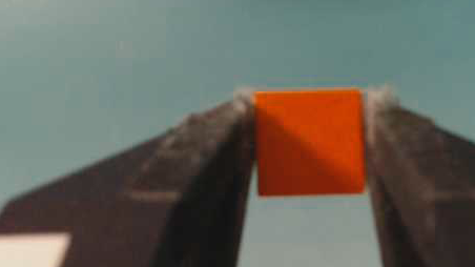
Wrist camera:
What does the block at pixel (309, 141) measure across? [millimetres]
Roughly 24 millimetres.
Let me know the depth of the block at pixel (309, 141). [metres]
Close to 0.154 metres.
